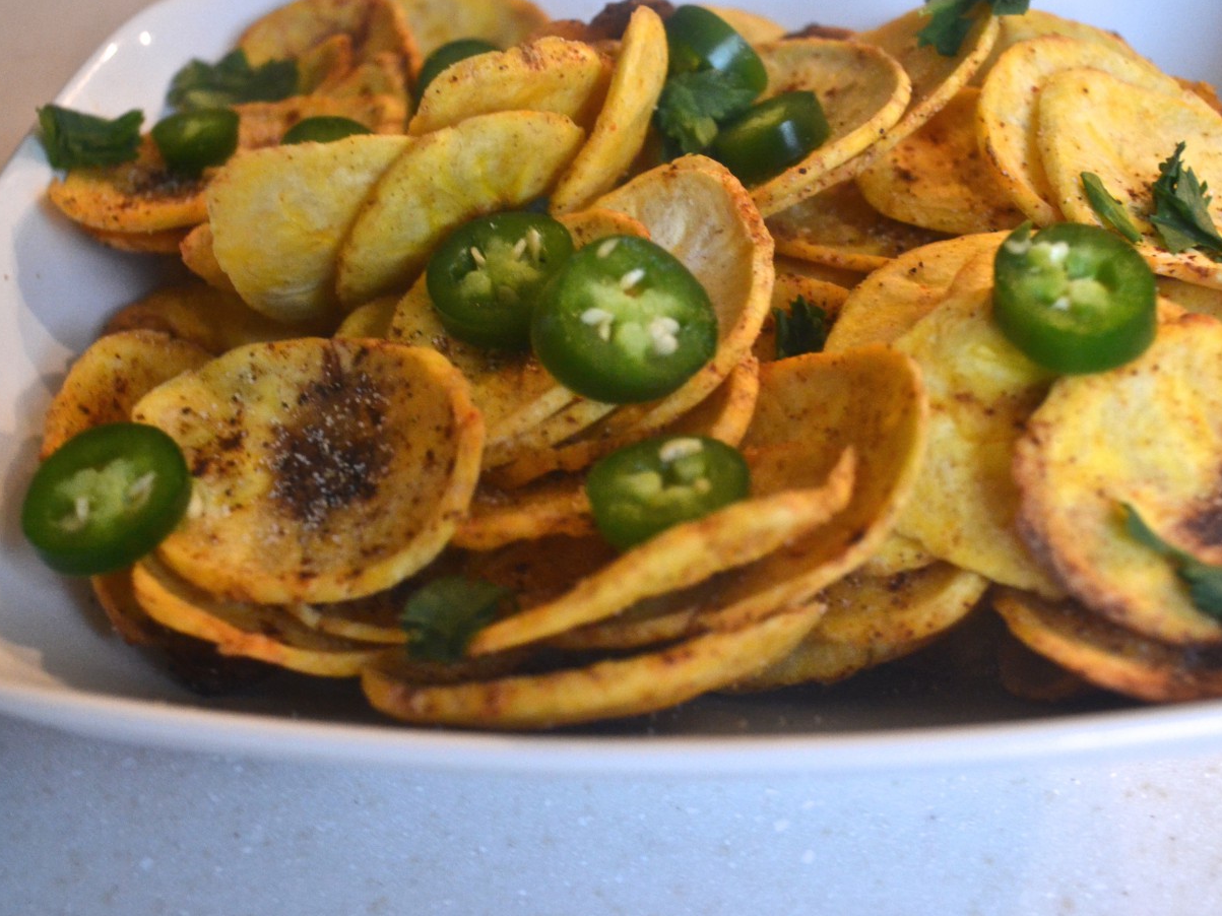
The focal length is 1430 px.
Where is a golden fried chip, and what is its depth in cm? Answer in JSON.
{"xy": [596, 681], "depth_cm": 16.7}
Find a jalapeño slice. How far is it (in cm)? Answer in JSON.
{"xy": [624, 323], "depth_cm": 18.5}
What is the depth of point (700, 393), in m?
0.190
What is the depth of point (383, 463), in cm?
19.9
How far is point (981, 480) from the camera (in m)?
0.188
